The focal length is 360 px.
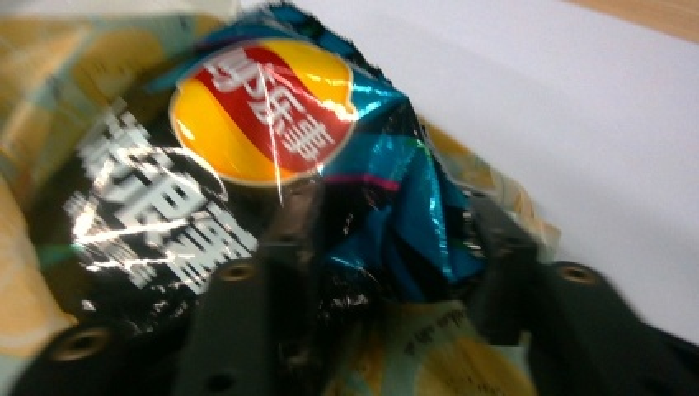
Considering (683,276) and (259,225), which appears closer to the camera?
(259,225)

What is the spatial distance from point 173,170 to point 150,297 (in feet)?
0.104

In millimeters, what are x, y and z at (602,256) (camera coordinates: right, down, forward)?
(108, 24, 151)

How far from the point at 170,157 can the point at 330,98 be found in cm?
4.4

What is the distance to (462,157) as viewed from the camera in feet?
0.597

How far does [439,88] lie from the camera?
21.1 cm

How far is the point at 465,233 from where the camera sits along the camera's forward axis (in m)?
0.084

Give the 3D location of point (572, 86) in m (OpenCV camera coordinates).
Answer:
(0.122, -0.061, 0.193)

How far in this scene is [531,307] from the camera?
0.236ft

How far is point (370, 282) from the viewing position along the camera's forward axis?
8.9 cm

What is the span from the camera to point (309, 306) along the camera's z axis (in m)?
0.074

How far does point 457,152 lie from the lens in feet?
0.604

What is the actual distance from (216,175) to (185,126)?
16mm

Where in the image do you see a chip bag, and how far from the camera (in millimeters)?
[272,165], 89 millimeters

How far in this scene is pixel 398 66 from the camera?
0.226 meters

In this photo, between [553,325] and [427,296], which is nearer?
[553,325]

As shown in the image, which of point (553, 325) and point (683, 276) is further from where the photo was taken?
point (683, 276)
